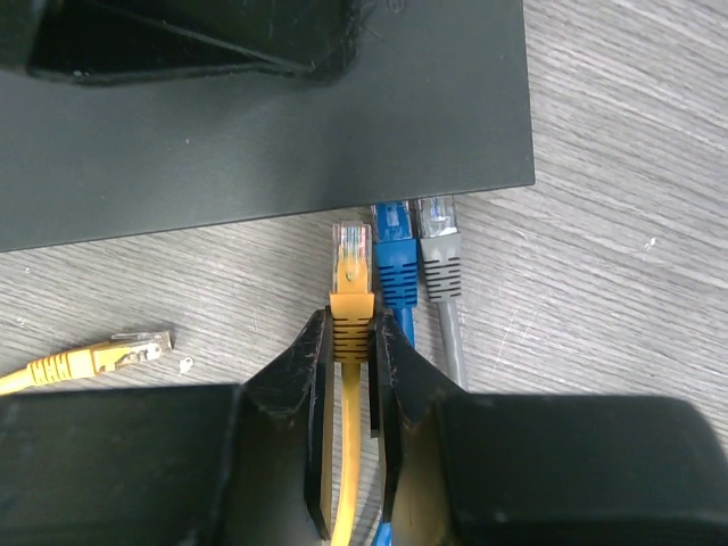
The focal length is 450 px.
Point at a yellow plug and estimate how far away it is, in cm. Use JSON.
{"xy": [125, 349], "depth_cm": 15.2}
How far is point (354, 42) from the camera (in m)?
0.115
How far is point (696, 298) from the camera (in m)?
0.165
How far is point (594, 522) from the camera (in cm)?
2.9
